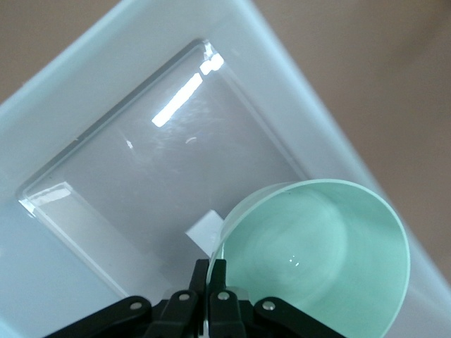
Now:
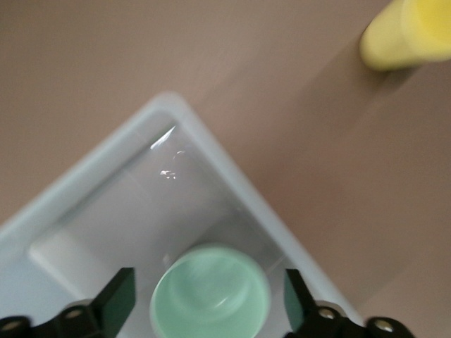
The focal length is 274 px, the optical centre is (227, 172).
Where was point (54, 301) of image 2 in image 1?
[51, 260]
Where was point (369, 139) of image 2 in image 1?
[435, 71]
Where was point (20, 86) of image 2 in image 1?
out of view
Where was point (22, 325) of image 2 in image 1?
on the gripper
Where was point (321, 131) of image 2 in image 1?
[376, 59]
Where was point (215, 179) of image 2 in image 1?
[243, 117]
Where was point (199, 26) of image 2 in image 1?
out of view
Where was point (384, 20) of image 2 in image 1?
out of view
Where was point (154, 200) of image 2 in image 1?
[168, 141]
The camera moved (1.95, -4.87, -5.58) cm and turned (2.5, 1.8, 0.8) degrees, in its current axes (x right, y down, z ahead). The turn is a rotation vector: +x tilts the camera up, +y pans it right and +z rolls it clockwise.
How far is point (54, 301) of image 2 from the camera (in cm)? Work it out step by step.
Match in image 1: (51, 260)
Lens distortion: small
Without the rotation = (51, 260) rotated by (-2.5, -1.8, -0.8) degrees = (37, 278)
Disparity in y = 278 − 301 = -23 px
Pixels from centre = 278 − 172 = 106 px
Depth = (focal length × move down − pixels from centre × move ahead) ÷ disparity = (274 × (-4.87) − 106 × (-5.58)) ÷ (-23) = (-1334.38 − (-591.48)) ÷ (-23) = -742.9 ÷ (-23) = 32.3 cm
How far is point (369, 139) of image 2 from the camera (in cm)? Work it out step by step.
Match in image 1: (435, 71)
Lens distortion: small
Without the rotation = (435, 71) rotated by (-2.5, -1.8, -0.8) degrees = (418, 84)
Disparity in y = 84 − 139 = -55 px
Pixels from centre = 84 − 172 = -88 px
Depth = (focal length × move down − pixels from centre × move ahead) ÷ disparity = (274 × (-4.87) − (-88) × (-5.58)) ÷ (-55) = (-1334.38 − 491.04) ÷ (-55) = -1825.42 ÷ (-55) = 33.2 cm
